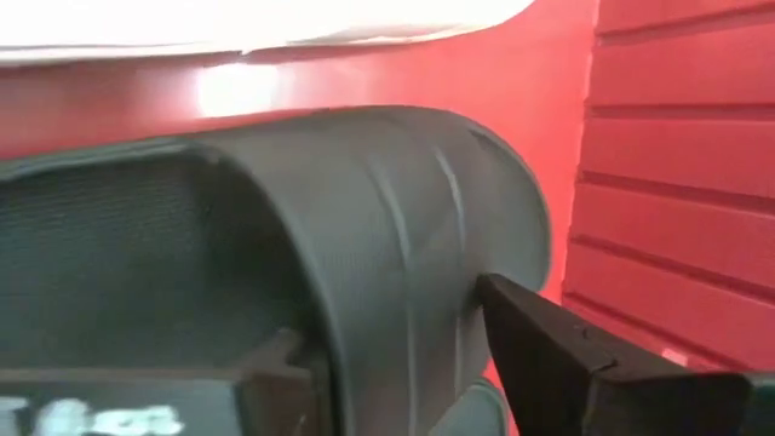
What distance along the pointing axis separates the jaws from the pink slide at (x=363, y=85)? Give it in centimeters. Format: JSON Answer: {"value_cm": 4.2}
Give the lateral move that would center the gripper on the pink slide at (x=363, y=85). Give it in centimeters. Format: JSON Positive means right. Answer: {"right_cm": -1.9}
